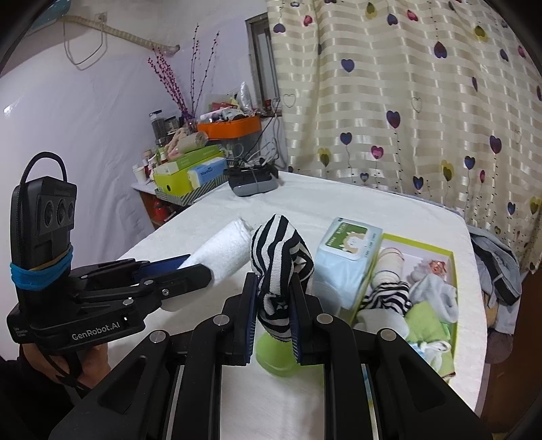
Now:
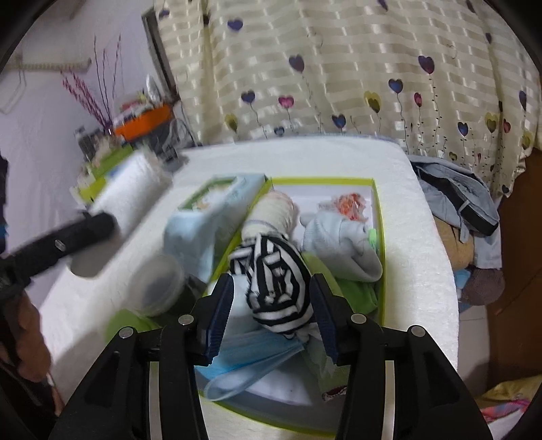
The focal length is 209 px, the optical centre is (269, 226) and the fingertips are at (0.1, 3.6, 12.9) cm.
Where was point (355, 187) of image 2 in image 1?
[439, 255]
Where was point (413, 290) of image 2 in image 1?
[465, 333]
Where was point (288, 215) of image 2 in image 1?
[402, 268]
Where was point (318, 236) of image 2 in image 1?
[429, 290]
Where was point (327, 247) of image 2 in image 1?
[434, 298]
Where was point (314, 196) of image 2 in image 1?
[410, 255]
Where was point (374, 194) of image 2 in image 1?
[452, 264]
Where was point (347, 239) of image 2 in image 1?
[445, 295]
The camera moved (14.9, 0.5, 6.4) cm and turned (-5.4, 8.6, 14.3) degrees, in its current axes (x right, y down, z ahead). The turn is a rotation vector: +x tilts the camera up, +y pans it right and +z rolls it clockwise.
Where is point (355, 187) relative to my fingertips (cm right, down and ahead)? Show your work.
Same point in image 1: (439, 255)
Lens distortion: too large to triangulate
Depth by eye ≈ 26.7 cm
Right of the camera ≈ 11.8 cm
Down from the camera ≈ -5.5 cm
From the fingertips = (right, down, depth) - fingertips = (11.8, -5.5, 26.7) - (0.1, 3.6, 12.9) = (11.7, -9.1, 13.8) cm
Between the fingers? no
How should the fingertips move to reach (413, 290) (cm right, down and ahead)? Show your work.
Same point in image 1: (465, 333)
Lens distortion: too large to triangulate
Depth by eye ≈ 16.2 cm
Right of the camera ≈ 14.1 cm
Down from the camera ≈ 6.3 cm
From the fingertips = (right, down, depth) - fingertips = (14.1, 6.3, 16.2) - (0.1, 3.6, 12.9) = (14.0, 2.7, 3.3) cm
Between the fingers? no
